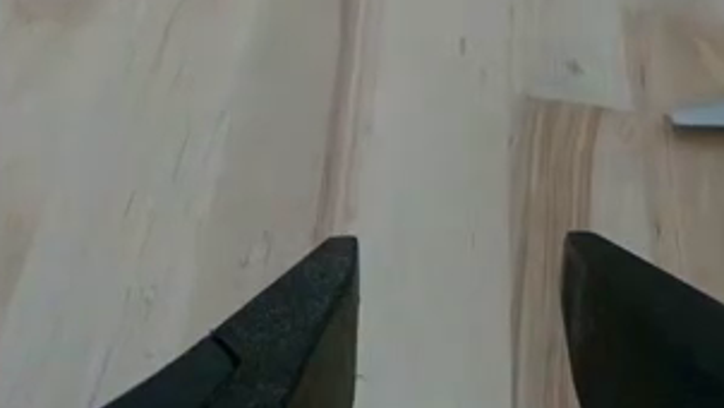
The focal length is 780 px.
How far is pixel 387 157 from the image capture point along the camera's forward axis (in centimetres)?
23.6

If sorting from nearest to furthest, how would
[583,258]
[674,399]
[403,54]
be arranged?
[674,399], [583,258], [403,54]

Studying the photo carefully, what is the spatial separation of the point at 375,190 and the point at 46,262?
0.091 meters

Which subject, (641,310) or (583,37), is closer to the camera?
(641,310)

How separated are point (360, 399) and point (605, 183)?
0.101m

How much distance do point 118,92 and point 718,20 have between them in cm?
21.5

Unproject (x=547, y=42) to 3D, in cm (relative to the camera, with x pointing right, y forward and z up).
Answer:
(6.5, 26.6, 5.7)

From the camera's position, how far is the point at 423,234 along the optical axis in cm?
22.4

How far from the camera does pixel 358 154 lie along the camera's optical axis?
0.235 metres

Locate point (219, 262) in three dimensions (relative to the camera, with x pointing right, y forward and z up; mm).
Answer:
(-38, 214, -15)

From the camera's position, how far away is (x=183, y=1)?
0.258m

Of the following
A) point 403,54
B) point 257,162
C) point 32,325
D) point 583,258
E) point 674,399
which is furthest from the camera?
point 403,54

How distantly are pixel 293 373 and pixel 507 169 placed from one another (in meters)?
0.177

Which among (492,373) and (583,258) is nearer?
(583,258)

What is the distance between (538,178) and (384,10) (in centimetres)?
8.0

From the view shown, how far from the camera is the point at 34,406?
0.191 m

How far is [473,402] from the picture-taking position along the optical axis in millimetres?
203

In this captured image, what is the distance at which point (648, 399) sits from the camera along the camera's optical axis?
7.8cm

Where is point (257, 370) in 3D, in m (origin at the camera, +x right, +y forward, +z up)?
(-0.009, 0.070, -0.014)

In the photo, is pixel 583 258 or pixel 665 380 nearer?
pixel 665 380

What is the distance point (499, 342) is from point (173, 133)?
0.111 m

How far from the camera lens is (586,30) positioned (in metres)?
0.270

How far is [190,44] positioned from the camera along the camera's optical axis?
0.249 meters
